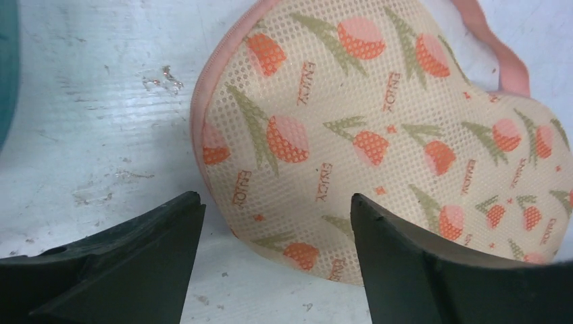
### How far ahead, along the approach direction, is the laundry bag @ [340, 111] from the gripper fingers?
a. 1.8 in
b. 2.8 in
a. 1.8 in

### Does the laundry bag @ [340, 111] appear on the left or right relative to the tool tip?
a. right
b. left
a. right

